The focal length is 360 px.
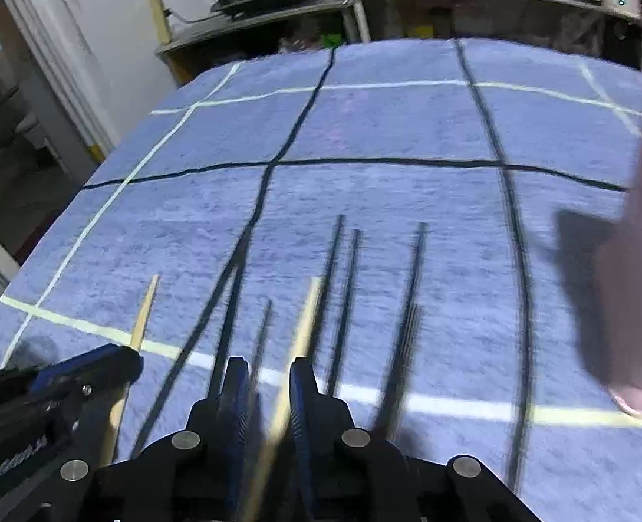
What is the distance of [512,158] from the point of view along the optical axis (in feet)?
0.718

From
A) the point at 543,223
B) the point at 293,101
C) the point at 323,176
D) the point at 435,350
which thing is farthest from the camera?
the point at 293,101

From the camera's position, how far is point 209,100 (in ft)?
1.352

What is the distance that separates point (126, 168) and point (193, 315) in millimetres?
235

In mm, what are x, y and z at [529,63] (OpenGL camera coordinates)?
(252, 228, -326)

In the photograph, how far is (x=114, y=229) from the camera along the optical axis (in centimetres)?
26.0

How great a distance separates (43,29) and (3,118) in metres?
2.422

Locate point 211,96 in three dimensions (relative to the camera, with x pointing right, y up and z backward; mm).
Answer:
(-134, 215, -421)

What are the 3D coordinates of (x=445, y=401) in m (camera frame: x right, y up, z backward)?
(0.052, -0.055, -0.134)

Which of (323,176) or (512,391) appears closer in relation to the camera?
(512,391)

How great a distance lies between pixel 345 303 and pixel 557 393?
109mm

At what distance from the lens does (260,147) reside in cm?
29.3

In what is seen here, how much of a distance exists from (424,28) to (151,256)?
4.528 feet

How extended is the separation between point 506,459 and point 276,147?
26.6cm

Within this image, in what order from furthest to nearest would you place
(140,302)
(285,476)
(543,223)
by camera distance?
1. (140,302)
2. (543,223)
3. (285,476)

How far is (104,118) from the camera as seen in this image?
100.2 centimetres

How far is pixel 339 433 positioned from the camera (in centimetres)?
8.1

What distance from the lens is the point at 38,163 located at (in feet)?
7.816

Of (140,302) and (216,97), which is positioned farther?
(216,97)

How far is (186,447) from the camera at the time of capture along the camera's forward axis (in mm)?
69

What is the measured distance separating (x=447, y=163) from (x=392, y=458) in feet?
0.665

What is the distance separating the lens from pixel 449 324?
0.156 meters
